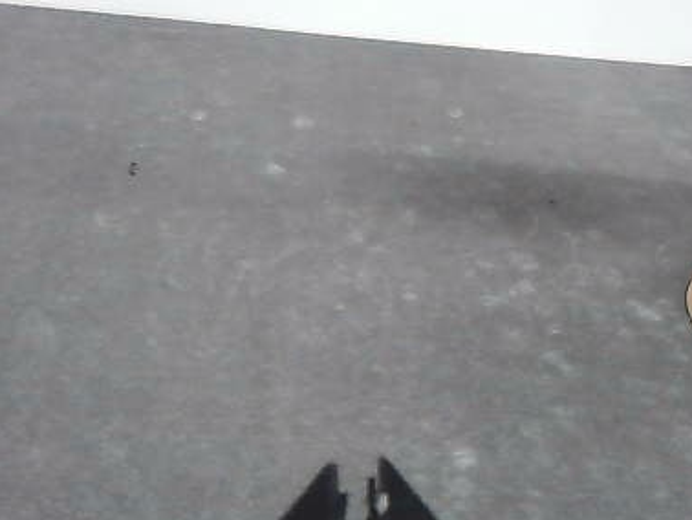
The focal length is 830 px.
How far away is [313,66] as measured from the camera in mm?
634

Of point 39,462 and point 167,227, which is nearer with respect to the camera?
point 39,462

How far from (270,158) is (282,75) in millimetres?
142

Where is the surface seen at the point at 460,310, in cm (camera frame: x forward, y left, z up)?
(37.4, -5.2, -2.3)

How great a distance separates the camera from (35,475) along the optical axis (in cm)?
26.5

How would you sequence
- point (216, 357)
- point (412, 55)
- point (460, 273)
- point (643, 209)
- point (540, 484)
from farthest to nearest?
point (412, 55) → point (643, 209) → point (460, 273) → point (216, 357) → point (540, 484)

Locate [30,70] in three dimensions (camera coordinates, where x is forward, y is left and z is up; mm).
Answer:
(563, 210, 126)

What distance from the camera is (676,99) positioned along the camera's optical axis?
0.66 meters

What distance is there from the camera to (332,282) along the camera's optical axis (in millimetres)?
382

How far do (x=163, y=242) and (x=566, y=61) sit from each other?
458 mm

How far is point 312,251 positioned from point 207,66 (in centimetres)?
25.9

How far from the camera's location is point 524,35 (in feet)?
2.38

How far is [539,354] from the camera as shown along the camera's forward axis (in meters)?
0.35

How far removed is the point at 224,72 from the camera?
604 mm

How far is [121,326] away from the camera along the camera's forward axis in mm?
336

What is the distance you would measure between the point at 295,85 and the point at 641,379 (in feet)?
1.14

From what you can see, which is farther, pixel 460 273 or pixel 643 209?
pixel 643 209

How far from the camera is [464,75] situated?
25.83 inches

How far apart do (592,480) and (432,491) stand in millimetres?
59

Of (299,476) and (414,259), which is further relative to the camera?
(414,259)

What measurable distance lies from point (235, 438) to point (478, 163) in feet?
0.94

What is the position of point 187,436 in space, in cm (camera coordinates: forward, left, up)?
(28.7, 5.5, -6.1)

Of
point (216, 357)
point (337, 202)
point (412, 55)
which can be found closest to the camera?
point (216, 357)
